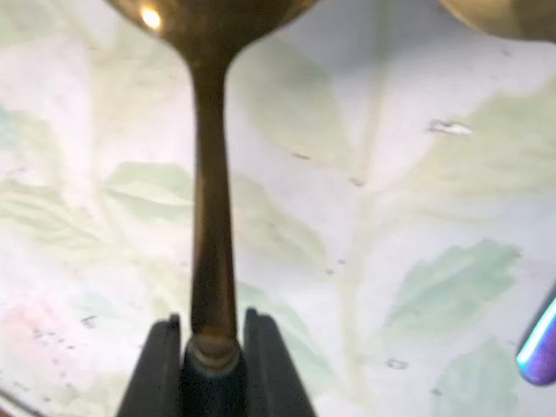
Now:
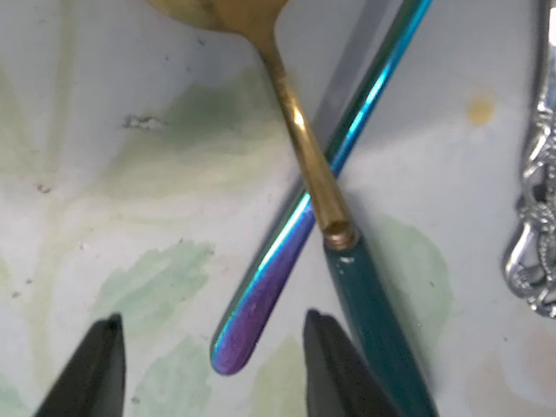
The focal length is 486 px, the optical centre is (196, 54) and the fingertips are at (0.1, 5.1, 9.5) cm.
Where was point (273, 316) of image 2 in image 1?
out of view
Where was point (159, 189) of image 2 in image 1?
[463, 188]
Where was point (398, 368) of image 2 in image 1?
out of view
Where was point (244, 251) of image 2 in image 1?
out of view
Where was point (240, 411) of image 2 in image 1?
out of view
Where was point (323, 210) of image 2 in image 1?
out of view
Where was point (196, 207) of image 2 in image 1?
[501, 208]
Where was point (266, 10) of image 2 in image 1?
out of view
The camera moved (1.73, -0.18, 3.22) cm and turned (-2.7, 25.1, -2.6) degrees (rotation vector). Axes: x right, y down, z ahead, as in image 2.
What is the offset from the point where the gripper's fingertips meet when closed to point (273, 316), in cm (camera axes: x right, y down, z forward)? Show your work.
In image 1: out of view, so can't triangulate
Depth by eye ~ 13.6 cm
Right of the camera ~ 2.2 cm
Down from the camera ~ 6.8 cm
From the fingertips = (right, down, depth) - fingertips = (2.2, 6.8, 13.6) - (0.1, 5.1, 9.5) = (2.1, 1.7, 4.1) cm
Between the fingers? no
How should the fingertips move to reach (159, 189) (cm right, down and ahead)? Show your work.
In image 1: (463, 188)
Lens distortion: small
Without the rotation = (463, 188) rotated by (2.7, -25.1, 2.6) degrees = (221, 155)
Shift in x = 221 - 159 = 62 px
Pixels from centre = 221 - 196 = 25 px
Depth = (focal length * move right - pixels from centre * move ahead) / shift = (486 * 1.73 - 25 * 3.22) / 62 = (840.78 - 80.5) / 62 = 760.28 / 62 = 12.3 cm
Right of the camera ~ -0.9 cm
Down from the camera ~ 3.2 cm
From the fingertips = (right, down, depth) - fingertips = (-0.9, 3.2, 12.3) - (0.1, 5.1, 9.5) = (-1.0, -1.9, 2.8) cm
Between the fingers? no
